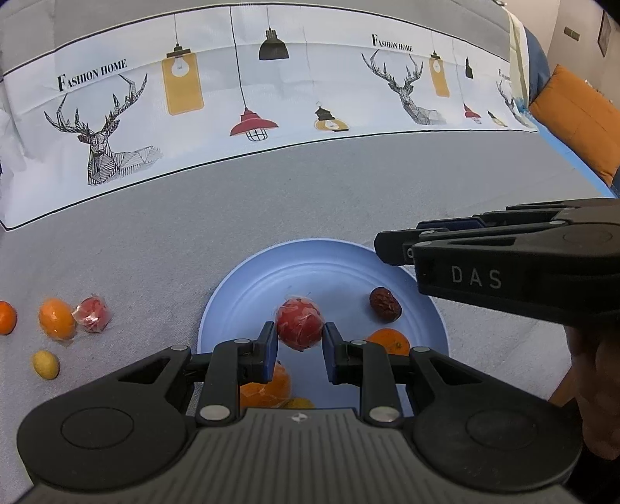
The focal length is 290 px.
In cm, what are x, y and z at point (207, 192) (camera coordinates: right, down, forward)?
(-11.9, -8.3, 34.0)

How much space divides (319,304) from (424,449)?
206mm

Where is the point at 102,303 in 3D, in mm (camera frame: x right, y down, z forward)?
(-185, 40, 218)

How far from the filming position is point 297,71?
1.485 feet

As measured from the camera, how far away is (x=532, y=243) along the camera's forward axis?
0.063 m

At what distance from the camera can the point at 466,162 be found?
0.466 meters

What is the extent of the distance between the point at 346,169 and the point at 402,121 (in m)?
0.256

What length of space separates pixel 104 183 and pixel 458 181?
55.1cm

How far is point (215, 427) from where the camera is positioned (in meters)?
0.056

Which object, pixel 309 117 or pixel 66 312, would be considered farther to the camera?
pixel 309 117

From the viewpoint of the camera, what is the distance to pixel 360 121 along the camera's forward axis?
1.633ft

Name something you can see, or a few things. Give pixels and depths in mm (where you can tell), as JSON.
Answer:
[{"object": "tabletop", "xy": [162, 247], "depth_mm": 281}, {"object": "dark red date", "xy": [384, 304], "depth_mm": 245}, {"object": "blue plate", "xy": [247, 287], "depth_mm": 246}, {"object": "white printed cloth band", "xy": [271, 89]}, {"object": "red wrapped fruit", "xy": [299, 323], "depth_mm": 142}, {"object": "small yellow fruit", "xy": [45, 364]}]

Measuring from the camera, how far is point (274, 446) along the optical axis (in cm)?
5.1

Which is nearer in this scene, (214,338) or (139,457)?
(139,457)

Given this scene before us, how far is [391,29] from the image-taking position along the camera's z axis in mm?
486

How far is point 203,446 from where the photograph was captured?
0.048 m

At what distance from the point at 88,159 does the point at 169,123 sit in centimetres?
14.8

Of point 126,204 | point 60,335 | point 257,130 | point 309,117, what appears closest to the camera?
point 60,335
